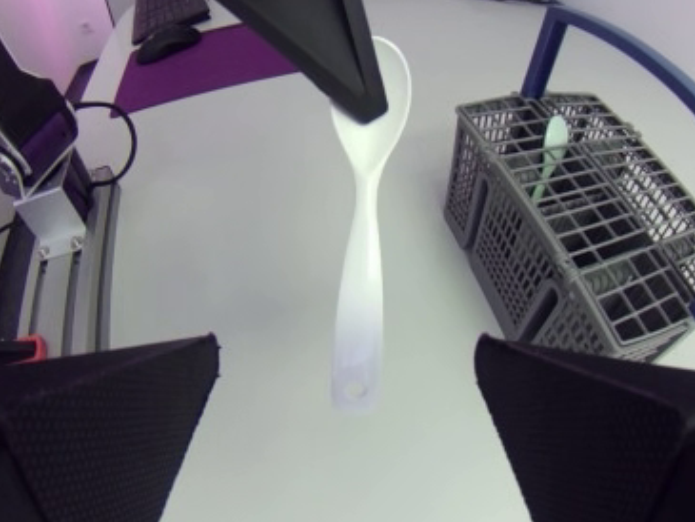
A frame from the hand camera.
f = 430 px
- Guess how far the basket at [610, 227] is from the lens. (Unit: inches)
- 9.0 in or so.
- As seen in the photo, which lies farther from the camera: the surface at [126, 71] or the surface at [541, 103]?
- The surface at [126, 71] sits farther back.
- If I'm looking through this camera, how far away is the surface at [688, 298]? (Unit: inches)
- 7.7 in or so.
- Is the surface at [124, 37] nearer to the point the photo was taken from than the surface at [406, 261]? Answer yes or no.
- no
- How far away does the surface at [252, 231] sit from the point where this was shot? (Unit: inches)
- It's roughly 15.7 in from the lens.
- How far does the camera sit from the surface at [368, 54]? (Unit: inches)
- The camera is 4.7 in from the surface at [368, 54].
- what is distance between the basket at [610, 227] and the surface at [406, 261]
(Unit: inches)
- approx 7.1 in
